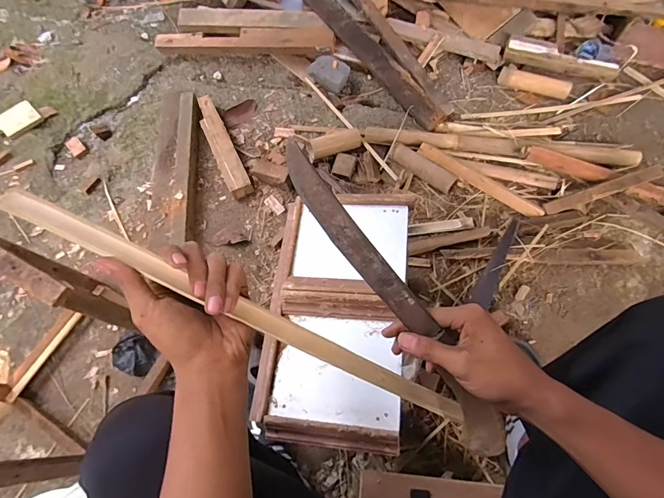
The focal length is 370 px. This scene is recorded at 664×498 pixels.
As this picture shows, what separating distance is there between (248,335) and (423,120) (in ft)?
2.766

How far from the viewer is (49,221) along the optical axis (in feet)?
0.936

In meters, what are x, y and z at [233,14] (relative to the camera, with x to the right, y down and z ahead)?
(-0.301, -0.713, 1.141)

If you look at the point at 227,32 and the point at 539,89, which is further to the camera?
the point at 227,32

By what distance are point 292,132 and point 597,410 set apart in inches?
36.58

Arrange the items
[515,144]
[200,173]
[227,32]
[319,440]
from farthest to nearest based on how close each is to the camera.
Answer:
[227,32] → [200,173] → [515,144] → [319,440]

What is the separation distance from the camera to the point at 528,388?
0.312m

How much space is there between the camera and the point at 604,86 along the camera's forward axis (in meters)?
1.029

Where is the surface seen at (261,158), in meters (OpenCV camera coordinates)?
(-0.193, -0.248, 1.029)

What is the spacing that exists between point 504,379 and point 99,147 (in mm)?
1239

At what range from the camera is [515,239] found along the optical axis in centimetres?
86.8

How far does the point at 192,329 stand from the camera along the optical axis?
0.975 feet

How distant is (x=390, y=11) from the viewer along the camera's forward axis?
1181 millimetres

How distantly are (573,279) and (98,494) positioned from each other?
94.2 centimetres

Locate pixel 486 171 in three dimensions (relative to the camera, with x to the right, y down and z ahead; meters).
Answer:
(0.396, -0.198, 0.956)

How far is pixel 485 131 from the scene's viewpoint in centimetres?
95.8

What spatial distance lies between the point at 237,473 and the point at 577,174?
974mm

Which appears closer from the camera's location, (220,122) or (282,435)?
(282,435)

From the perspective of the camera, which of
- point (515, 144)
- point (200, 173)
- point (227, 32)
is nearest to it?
point (515, 144)

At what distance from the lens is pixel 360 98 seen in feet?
3.636

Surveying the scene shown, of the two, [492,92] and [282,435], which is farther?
[492,92]

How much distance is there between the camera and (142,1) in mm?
1347

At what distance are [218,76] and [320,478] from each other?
1148 millimetres
